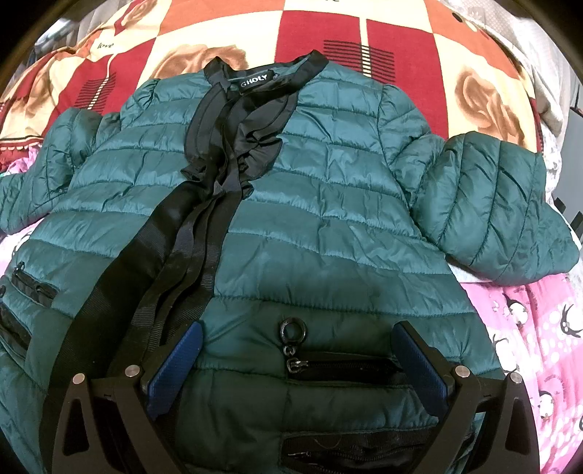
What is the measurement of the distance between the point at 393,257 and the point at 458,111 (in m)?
0.30

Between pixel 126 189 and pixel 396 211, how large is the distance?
26.7cm

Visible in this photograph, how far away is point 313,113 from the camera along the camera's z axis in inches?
8.76

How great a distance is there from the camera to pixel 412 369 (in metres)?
0.08

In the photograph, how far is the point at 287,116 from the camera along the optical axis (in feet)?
0.72

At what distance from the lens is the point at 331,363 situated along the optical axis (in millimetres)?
93

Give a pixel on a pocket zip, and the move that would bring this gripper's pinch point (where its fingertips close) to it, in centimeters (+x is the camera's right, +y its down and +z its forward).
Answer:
(328, 366), offset (1.5, 1.2, -3.7)

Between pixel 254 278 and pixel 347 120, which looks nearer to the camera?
pixel 254 278

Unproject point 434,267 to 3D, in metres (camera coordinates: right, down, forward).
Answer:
(0.123, 0.008, 0.168)

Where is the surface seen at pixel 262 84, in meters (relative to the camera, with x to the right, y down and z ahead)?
(-0.038, -0.222, 0.223)

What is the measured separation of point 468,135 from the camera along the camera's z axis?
0.18 m

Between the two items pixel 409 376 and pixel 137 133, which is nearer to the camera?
pixel 409 376

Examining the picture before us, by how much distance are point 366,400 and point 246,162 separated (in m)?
0.21

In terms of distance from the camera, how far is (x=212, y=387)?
77 millimetres

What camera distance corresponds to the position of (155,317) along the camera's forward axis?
93 mm

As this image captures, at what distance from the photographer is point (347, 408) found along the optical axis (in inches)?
3.11

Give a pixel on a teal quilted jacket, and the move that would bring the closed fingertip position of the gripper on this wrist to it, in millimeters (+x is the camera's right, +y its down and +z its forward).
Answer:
(310, 204), offset (14, -84, 63)

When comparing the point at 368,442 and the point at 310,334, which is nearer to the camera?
the point at 368,442

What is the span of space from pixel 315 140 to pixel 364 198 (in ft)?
0.28
